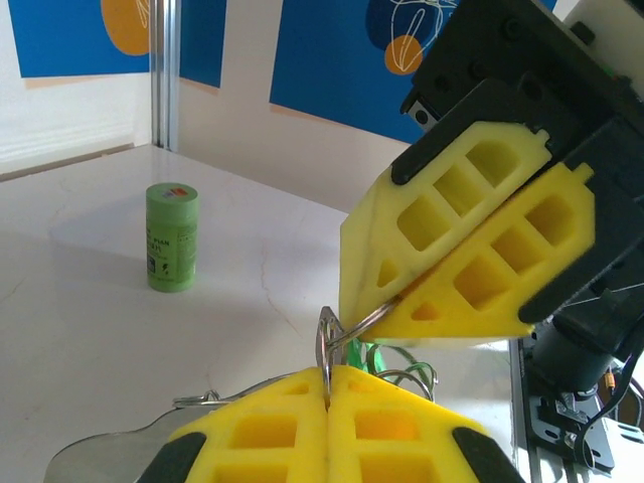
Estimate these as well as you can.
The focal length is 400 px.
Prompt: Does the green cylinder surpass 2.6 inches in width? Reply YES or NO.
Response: NO

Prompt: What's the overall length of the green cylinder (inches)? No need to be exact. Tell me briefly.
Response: Physically, the green cylinder is about 4 inches in length.

